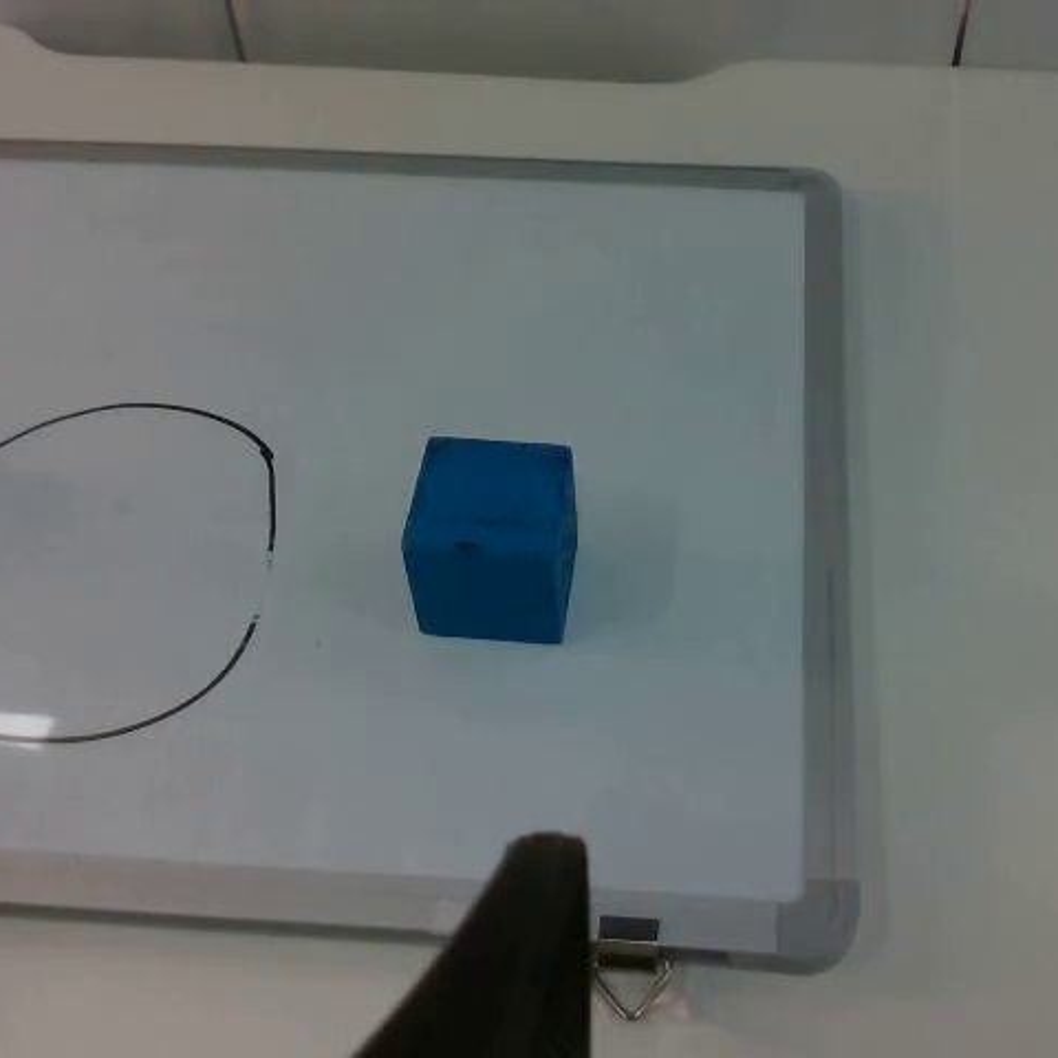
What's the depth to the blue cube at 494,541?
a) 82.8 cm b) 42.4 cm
b) 42.4 cm
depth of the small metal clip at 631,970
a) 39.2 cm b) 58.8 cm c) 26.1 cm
a) 39.2 cm
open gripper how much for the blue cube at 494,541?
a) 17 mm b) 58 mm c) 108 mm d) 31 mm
b) 58 mm
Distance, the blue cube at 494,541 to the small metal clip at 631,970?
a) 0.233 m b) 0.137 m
b) 0.137 m
